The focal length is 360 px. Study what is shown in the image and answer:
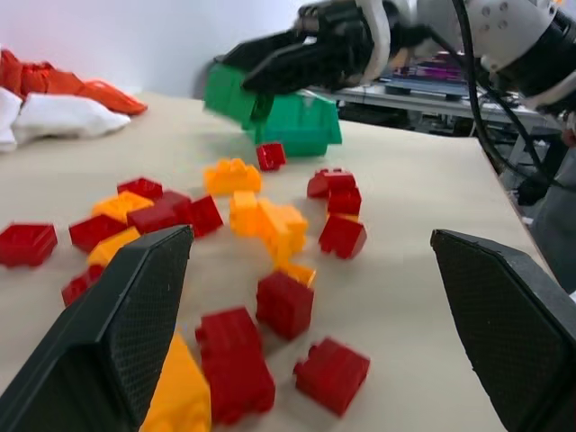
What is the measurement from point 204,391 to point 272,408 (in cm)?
4.9

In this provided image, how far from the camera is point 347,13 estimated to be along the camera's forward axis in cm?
24.7

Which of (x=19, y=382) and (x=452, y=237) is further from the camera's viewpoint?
(x=452, y=237)

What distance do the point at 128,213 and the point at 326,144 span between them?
1.083ft

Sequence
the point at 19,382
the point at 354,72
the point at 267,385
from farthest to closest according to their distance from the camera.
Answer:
the point at 354,72 → the point at 267,385 → the point at 19,382

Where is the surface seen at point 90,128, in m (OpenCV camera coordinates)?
(-0.321, -0.145, 0.569)

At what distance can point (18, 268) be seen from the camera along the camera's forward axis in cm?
26.5

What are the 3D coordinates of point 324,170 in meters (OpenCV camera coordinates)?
(0.037, -0.050, 0.374)

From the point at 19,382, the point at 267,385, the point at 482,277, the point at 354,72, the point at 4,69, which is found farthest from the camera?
the point at 4,69

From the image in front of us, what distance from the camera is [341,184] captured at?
36.1 centimetres

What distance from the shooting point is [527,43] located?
26.4 centimetres

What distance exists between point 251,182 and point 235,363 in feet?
0.800

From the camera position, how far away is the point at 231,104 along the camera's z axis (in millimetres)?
271

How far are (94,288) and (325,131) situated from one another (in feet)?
1.600

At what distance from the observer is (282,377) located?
7.90 inches

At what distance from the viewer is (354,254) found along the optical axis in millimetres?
301

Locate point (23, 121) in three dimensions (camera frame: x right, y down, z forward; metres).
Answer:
(-0.388, -0.142, 0.512)

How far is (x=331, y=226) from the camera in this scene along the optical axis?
301mm

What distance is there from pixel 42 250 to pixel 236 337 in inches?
7.00

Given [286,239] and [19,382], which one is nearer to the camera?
[19,382]

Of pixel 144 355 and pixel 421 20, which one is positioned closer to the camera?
pixel 144 355

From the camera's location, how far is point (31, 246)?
0.261 m

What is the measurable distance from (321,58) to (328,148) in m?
0.348
